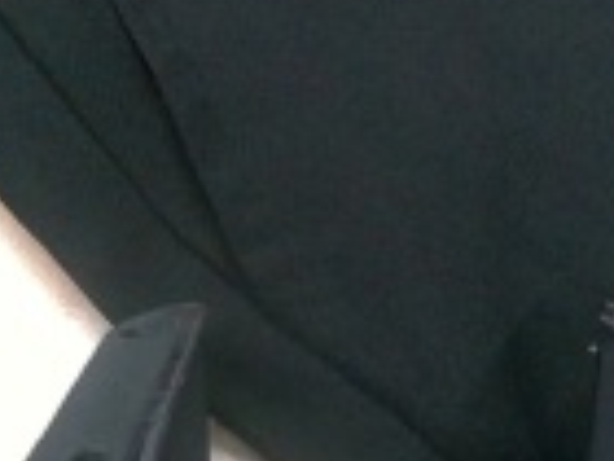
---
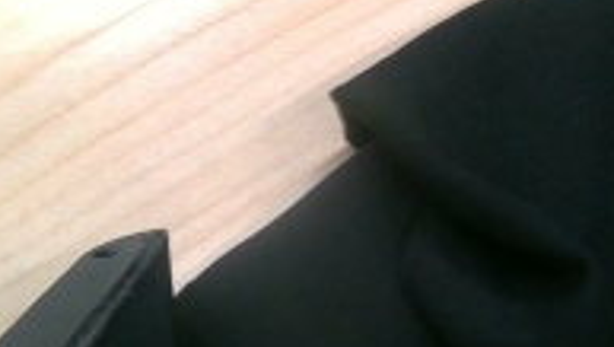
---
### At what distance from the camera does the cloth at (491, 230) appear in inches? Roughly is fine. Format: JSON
{"answer_in": 4}

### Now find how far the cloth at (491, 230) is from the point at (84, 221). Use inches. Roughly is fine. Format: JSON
{"answer_in": 3}

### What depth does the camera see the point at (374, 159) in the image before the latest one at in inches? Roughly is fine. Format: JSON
{"answer_in": 7}

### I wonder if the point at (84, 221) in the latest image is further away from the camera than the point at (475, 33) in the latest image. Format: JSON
{"answer": false}

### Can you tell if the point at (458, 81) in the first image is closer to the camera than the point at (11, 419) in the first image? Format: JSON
{"answer": false}

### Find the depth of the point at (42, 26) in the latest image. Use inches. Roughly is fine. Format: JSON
{"answer_in": 6}

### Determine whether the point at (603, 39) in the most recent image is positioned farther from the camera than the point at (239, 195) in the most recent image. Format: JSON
{"answer": true}

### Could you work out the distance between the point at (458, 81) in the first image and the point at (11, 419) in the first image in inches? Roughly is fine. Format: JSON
{"answer_in": 4}

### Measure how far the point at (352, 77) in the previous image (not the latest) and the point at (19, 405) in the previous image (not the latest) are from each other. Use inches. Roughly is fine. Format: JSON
{"answer_in": 3}

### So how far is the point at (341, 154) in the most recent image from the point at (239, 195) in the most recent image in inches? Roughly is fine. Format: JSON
{"answer_in": 1}

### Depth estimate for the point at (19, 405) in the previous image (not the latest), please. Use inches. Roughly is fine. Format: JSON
{"answer_in": 5}

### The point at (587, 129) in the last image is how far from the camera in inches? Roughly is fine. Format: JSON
{"answer_in": 6}

